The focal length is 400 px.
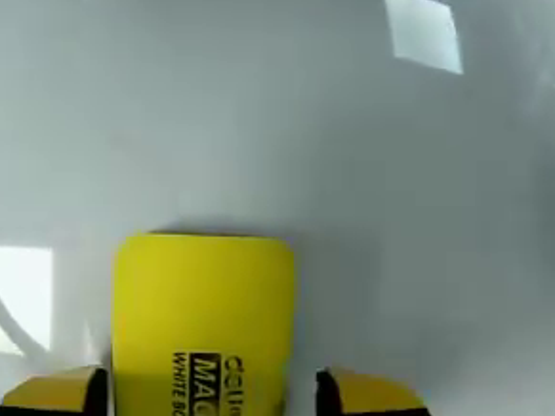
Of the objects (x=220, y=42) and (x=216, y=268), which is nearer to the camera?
(x=216, y=268)

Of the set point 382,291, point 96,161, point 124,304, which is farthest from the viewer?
point 382,291

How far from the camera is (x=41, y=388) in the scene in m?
0.07

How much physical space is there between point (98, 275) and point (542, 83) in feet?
0.77

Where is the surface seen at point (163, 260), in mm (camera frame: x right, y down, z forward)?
(-30, 14, 104)

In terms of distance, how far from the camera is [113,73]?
12.7 centimetres

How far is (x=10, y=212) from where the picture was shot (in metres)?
0.11

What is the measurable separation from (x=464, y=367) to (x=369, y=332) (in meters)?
0.05

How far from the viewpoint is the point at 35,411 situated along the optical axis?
67 mm

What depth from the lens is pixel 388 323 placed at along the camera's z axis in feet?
0.47

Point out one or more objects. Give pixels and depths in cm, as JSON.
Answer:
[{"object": "eraser", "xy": [203, 344], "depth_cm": 10.2}]

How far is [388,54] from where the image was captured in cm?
15.5

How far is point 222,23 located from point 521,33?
170 mm

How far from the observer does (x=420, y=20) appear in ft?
0.53

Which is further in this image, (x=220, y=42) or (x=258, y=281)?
(x=220, y=42)

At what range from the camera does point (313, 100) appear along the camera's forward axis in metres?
0.14

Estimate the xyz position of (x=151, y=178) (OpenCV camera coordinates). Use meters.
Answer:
(-0.041, -0.010, 0.127)

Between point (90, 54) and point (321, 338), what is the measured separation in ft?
0.43
